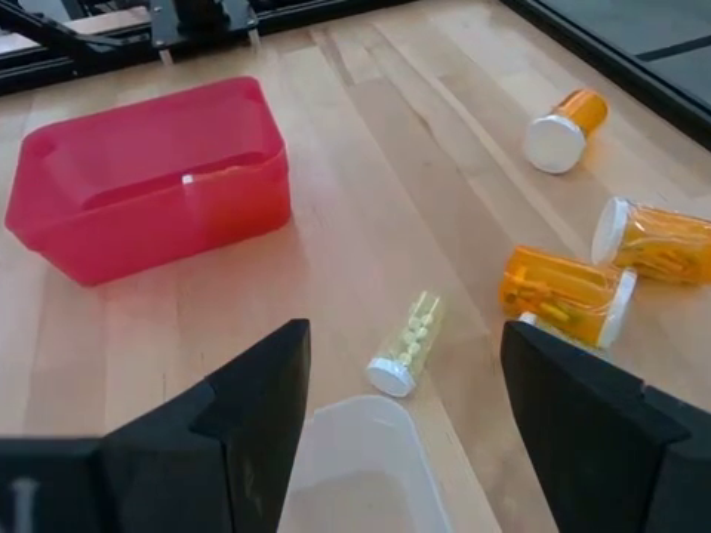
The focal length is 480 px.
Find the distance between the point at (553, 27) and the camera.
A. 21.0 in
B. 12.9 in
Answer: A
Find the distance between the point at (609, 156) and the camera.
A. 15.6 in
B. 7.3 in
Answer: A
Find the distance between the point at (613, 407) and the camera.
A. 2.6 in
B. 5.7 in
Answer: A
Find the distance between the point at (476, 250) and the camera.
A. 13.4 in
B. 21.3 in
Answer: A
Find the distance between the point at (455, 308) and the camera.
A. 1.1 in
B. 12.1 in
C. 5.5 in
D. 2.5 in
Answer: B
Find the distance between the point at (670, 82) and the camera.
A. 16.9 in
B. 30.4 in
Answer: A
